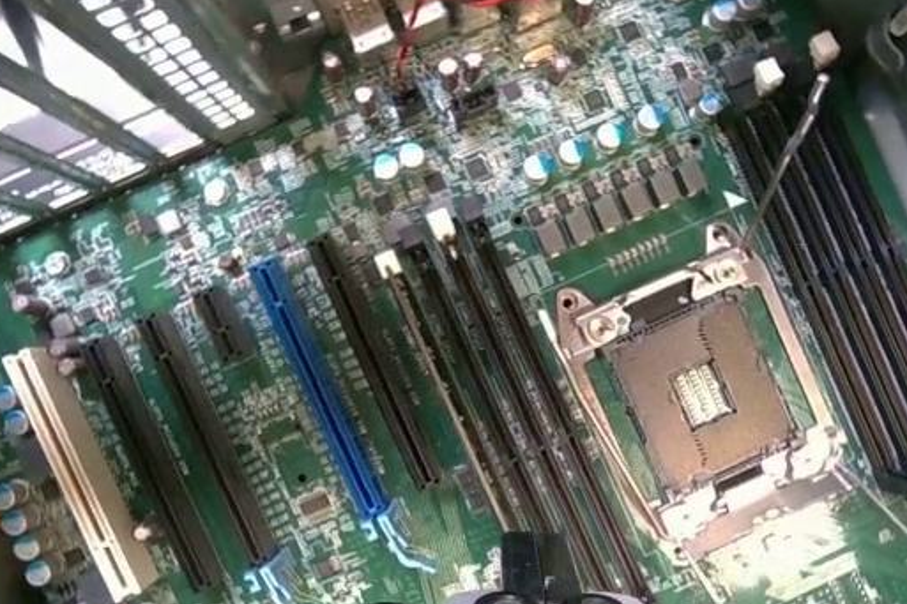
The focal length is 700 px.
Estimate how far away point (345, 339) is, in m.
0.235
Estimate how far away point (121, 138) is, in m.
0.200
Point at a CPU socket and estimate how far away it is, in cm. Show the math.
Location: (695, 394)
Opposite edges: (650, 285), (757, 517)
Span in the image = √((757 - 650)² + (517 - 285)²) = 255 px
Real span ≈ 8.7 cm
Distance from the camera = focal length × real span / span in the image = 700 × 8.7 / 255 = 23.9 cm
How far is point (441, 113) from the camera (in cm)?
23.5
